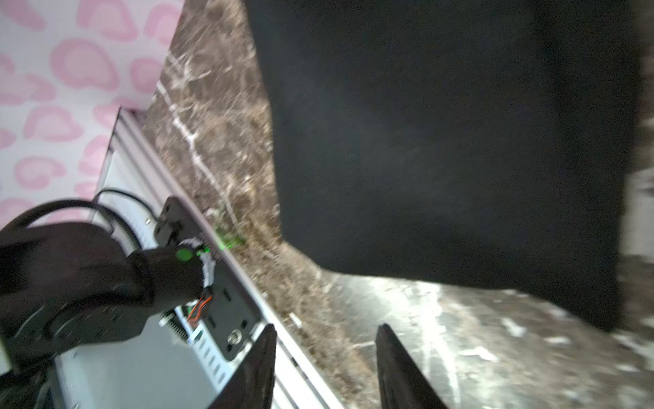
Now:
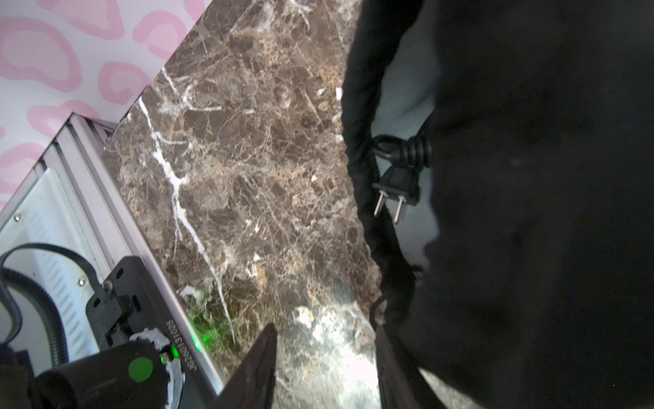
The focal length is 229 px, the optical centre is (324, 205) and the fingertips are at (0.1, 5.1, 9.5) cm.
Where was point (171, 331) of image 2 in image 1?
[203, 237]
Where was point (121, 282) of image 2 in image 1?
[169, 214]
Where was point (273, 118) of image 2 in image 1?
[245, 68]
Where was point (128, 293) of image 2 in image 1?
[174, 219]
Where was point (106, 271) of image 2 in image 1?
[160, 210]
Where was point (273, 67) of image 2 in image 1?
[240, 26]
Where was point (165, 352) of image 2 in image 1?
[200, 249]
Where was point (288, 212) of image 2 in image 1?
[263, 139]
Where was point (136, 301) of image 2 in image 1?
[180, 224]
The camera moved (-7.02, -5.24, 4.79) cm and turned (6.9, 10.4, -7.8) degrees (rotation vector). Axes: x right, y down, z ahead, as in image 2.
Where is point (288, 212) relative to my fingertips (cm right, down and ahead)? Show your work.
Same point in image 1: (263, 139)
Lens distortion: small
Without the rotation = (263, 139) rotated by (-6.9, -10.4, 7.8) degrees = (227, 154)
Shift in x = 227 - 288 = -61 px
Pixels from centre = 227 - 324 = -97 px
Depth = (focal length * move right - pixels from centre * move ahead) / shift = (229 * (-7.02) - (-97) * 4.79) / (-61) = (-1607.58 - (-464.63)) / (-61) = -1142.95 / (-61) = 18.7 cm
Right of the camera = (x - centre x) * depth / focal length = (288 - 324) * 18.7 / 229 = -2.9 cm
Down from the camera = (y - centre y) * depth / focal length = (212 - 205) * 18.7 / 229 = 0.6 cm
Offset = (right, down, depth) - fingertips = (-2.9, 0.6, 18.7) - (0.1, 5.1, 9.5) = (-3.0, -4.5, 9.2) cm
Between the fingers? no
